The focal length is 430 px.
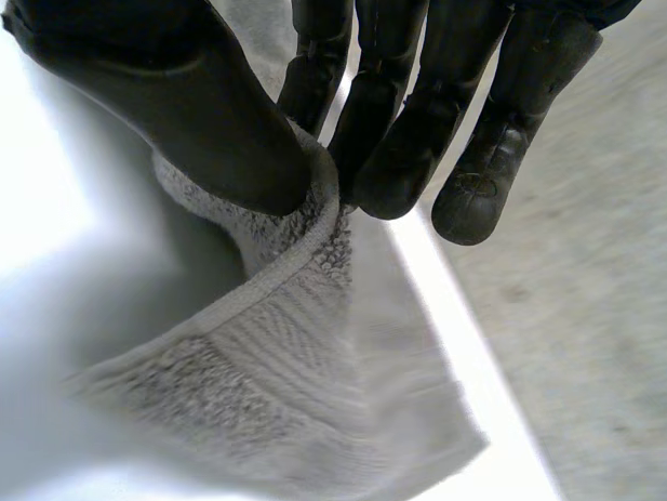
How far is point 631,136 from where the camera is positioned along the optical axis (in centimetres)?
54.0

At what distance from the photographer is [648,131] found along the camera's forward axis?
0.531 m

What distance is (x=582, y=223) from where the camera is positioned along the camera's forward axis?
565 millimetres

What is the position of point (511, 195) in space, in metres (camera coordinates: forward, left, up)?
(0.616, -0.258, 0.080)

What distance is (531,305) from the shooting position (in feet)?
1.944

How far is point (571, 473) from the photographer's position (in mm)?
553

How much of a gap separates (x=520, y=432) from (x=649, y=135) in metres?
0.415

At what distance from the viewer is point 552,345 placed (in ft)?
1.885

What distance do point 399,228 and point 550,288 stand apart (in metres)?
0.221

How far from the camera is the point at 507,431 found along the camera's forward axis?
0.538 metres

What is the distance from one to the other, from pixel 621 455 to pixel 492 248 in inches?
11.86

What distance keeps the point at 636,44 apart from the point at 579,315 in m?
0.357

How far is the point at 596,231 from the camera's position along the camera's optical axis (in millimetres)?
555

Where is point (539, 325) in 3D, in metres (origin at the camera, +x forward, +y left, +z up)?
(0.585, -0.284, -0.103)

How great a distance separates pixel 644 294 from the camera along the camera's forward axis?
0.522m

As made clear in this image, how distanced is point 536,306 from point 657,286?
5.49 inches

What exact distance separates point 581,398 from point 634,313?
5.05 inches

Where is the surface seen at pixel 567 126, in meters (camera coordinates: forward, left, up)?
(0.582, -0.321, 0.171)
